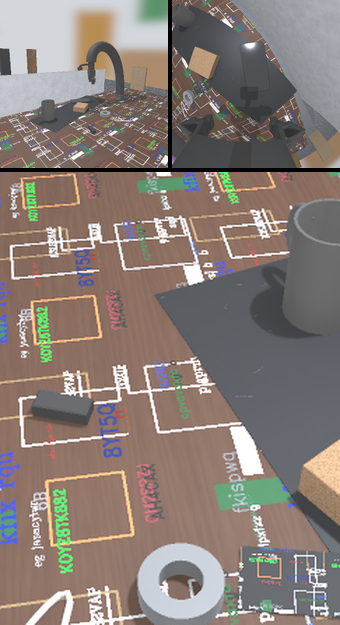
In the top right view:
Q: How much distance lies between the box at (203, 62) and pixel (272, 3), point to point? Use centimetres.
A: 59.5 cm
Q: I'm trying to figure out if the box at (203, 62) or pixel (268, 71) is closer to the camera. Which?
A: The box at (203, 62)
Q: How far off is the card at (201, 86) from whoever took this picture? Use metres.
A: 0.250 m
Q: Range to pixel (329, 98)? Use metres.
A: 0.416 m
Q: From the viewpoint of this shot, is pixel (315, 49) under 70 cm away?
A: Yes
